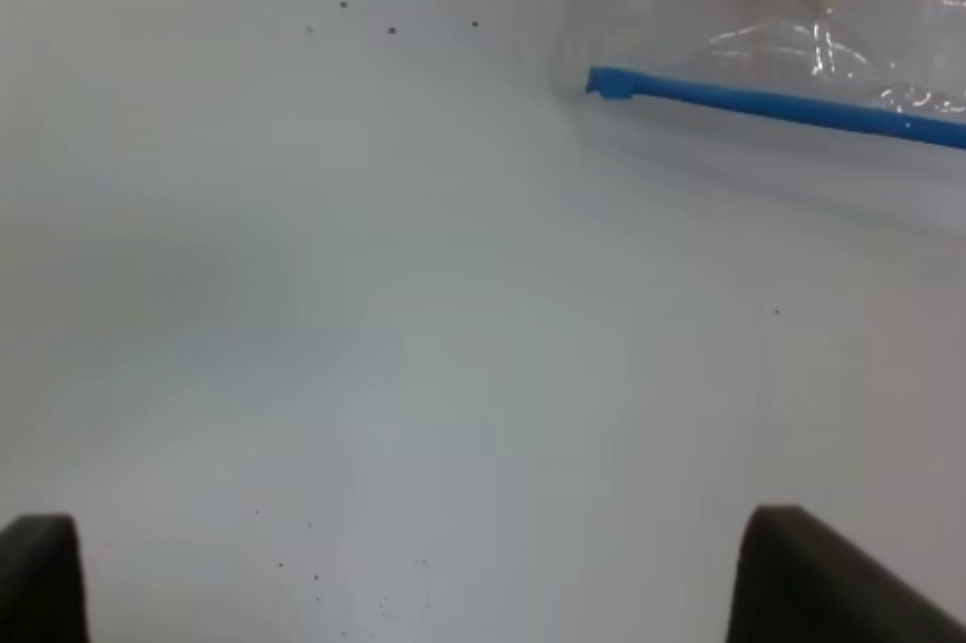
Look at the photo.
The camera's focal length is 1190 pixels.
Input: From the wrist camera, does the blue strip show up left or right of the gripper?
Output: right
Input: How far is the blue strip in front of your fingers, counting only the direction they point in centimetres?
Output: approx. 36.3 cm
